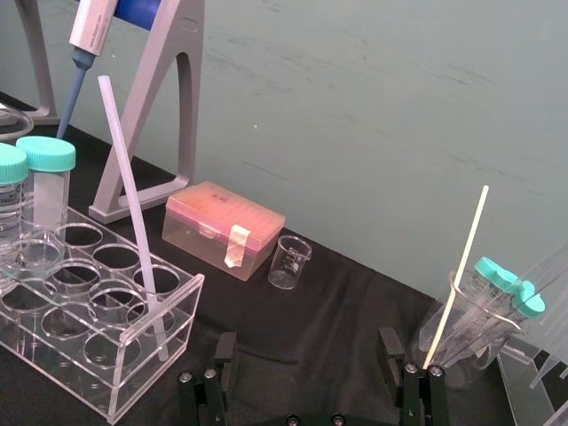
Of the spot at pixel (x=143, y=351) and the spot at pixel (x=335, y=235), the lower depth value goes to the spot at pixel (x=143, y=351).
The distance from the camera to the spot at pixel (x=549, y=122) is 60.2 cm.
The real-world distance between the spot at pixel (x=335, y=235) and the spot at pixel (x=143, y=351) is approximately 61.4 cm.
Along the viewing axis, the spot at pixel (x=103, y=147) lies beyond the spot at pixel (x=58, y=201) by 31.4 cm.
